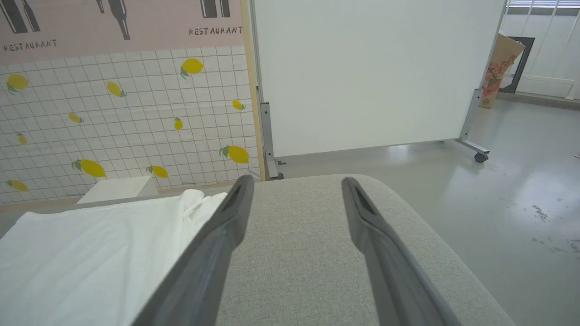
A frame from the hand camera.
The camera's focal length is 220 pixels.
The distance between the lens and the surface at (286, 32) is 89.6 centimetres.
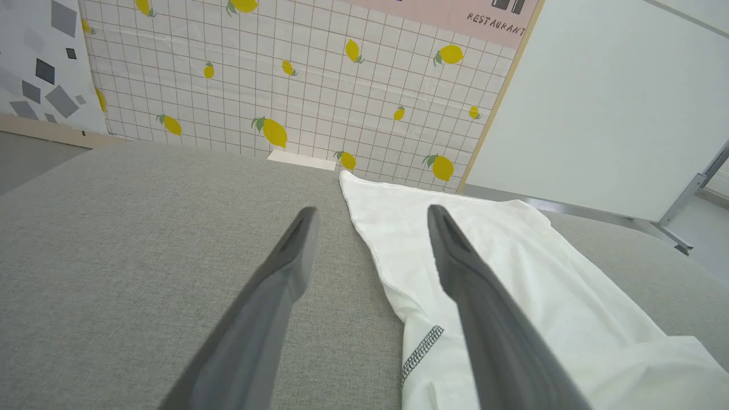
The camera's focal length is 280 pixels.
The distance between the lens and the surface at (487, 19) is 75.9 centimetres.
